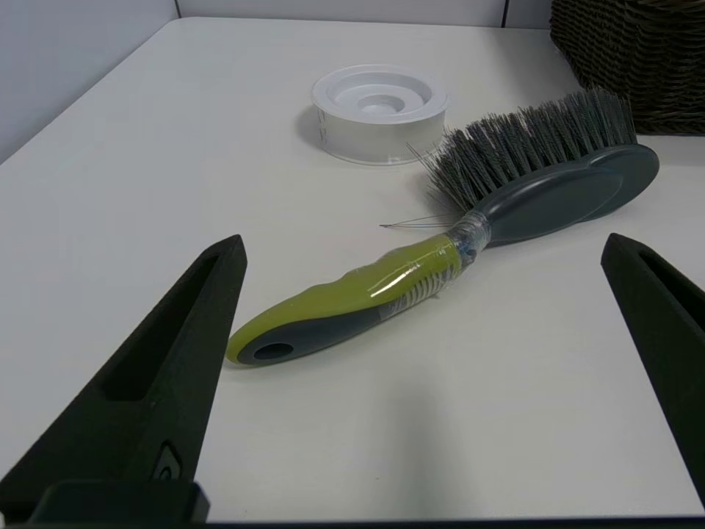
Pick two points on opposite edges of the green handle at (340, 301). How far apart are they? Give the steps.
Real size ≈ 2.5 cm
Edges: (332, 282), (355, 333)
Size in pixels = √((355 − 332)² + (333 − 282)²) = 56 px
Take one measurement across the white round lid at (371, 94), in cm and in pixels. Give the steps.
Real size ≈ 10.0 cm
Edges: (312, 94), (446, 94)
Size in pixels = 446 − 312 = 134 px
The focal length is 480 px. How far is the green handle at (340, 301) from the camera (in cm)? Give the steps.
Depth = focal length × real size / size in pixels = 480 × 2.5 / 56 = 21.4 cm
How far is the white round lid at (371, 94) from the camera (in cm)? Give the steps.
Depth = focal length × real size / size in pixels = 480 × 10.0 / 134 = 35.8 cm
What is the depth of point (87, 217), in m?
0.290
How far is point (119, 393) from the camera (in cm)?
7.7
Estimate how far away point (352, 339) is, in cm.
22.6
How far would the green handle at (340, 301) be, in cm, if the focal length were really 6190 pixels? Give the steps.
Depth = focal length × real size / size in pixels = 6190 × 2.5 / 56 = 276.3 cm
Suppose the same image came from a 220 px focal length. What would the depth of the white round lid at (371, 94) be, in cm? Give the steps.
Depth = focal length × real size / size in pixels = 220 × 10.0 / 134 = 16.4 cm
